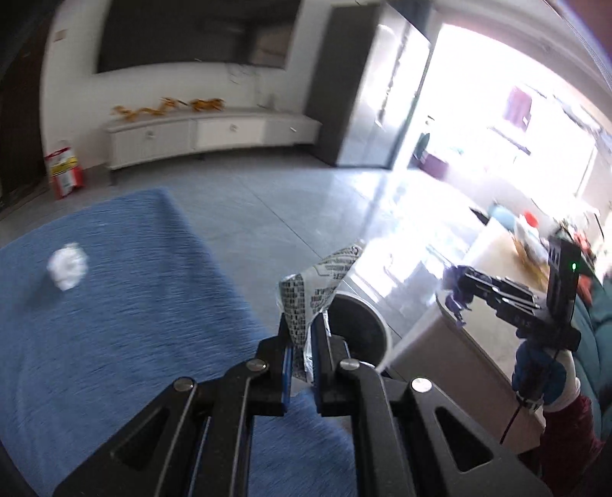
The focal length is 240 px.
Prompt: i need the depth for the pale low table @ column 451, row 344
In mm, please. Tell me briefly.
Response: 400mm, roughly.

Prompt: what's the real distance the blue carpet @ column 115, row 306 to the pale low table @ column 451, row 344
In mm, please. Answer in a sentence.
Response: That's roughly 585mm.

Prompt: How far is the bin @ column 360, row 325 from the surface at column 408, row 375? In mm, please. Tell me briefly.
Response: About 194mm, straight-line.

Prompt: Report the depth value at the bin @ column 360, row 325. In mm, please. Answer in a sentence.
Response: It's 584mm away.

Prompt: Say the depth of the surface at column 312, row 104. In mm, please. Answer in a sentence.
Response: It's about 1962mm away.

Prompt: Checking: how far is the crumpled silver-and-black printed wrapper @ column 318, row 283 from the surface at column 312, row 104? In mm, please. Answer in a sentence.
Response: I'd say 2406mm.

